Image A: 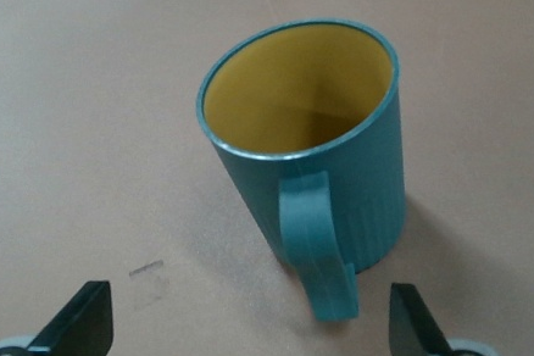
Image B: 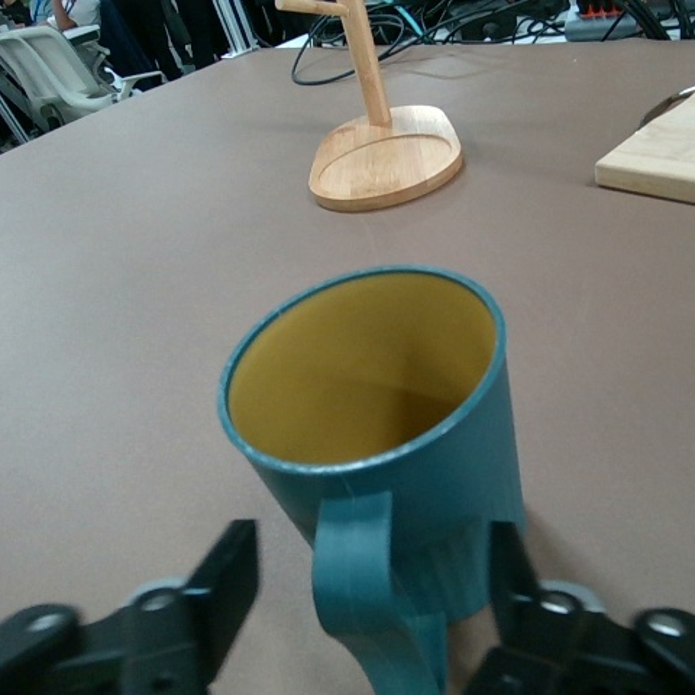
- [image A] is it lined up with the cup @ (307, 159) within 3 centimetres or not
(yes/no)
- no
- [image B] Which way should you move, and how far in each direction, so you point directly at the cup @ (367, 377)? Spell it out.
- left: zero centimetres / up: five centimetres
